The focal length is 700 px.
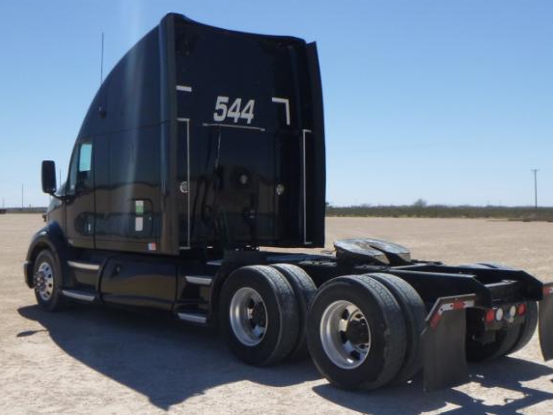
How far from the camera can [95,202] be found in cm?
1020

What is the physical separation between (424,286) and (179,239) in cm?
303

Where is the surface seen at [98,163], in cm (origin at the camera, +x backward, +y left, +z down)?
(-1007, 258, -64)

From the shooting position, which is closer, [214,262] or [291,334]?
[291,334]

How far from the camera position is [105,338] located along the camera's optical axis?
8939 mm

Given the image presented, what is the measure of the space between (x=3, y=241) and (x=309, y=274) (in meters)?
24.1

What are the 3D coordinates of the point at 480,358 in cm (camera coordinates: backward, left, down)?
(-767, -215, 160)

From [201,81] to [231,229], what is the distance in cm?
194

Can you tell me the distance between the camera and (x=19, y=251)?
23335 millimetres

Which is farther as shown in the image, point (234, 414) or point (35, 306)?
point (35, 306)

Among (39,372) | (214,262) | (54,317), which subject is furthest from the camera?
(54,317)

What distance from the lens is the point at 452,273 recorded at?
750 centimetres

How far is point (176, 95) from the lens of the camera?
8378mm

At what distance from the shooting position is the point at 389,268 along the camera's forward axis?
7610 millimetres

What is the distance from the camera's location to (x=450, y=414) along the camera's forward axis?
19.1 ft

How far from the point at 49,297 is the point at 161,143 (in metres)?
3.87

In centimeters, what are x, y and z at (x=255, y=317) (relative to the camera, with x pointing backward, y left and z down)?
(-774, 24, 120)

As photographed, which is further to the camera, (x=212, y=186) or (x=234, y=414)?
(x=212, y=186)

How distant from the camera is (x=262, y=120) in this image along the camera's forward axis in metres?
9.51

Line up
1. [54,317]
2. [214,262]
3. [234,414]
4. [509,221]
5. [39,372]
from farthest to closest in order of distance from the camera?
1. [509,221]
2. [54,317]
3. [214,262]
4. [39,372]
5. [234,414]

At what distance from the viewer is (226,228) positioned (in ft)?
29.6

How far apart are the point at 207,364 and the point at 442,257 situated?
46.3ft

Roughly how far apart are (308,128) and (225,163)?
147cm
